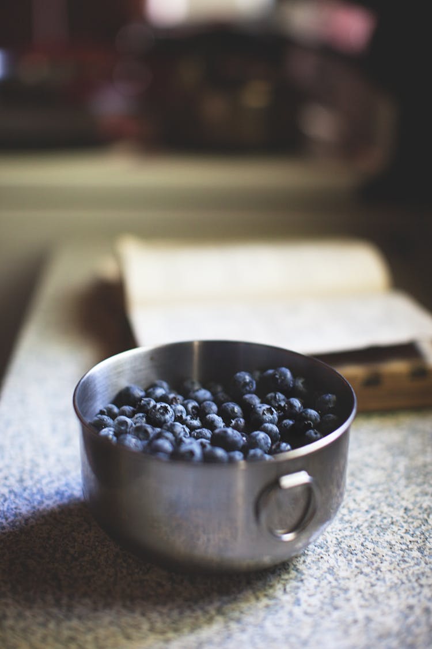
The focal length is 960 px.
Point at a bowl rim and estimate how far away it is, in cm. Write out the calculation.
Pixel: (218, 465)
Opposite edges: (72, 395), (354, 416)
Size in pixels = sqrt((354 - 72)^2 + (416 - 395)^2) = 283 px
Real size ≈ 14.1 cm
Distance = focal length * real size / size in pixels = 960 * 14.1 / 283 = 47.8 cm
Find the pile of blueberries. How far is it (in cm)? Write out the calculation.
Pixel: (219, 418)
Opposite edges: (91, 424), (336, 412)
Size in pixels = sqrt((336 - 91)^2 + (424 - 412)^2) = 245 px
Real size ≈ 13.6 cm
Distance = focal length * real size / size in pixels = 960 * 13.6 / 245 = 53.3 cm
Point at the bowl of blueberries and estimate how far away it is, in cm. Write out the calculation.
Pixel: (213, 451)
Opposite edges: (81, 447), (347, 455)
Size in pixels = sqrt((347 - 81)^2 + (455 - 447)^2) = 266 px
Real size ≈ 13.6 cm
Distance = focal length * real size / size in pixels = 960 * 13.6 / 266 = 49.1 cm
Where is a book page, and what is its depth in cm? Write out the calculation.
Pixel: (249, 269)
Opposite edges: (122, 270), (386, 266)
Size in pixels = sqrt((386 - 122)^2 + (270 - 266)^2) = 264 px
Real size ≈ 22.9 cm
Distance = focal length * real size / size in pixels = 960 * 22.9 / 264 = 83.3 cm
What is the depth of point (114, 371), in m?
0.567
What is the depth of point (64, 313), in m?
0.845
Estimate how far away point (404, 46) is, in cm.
111.9
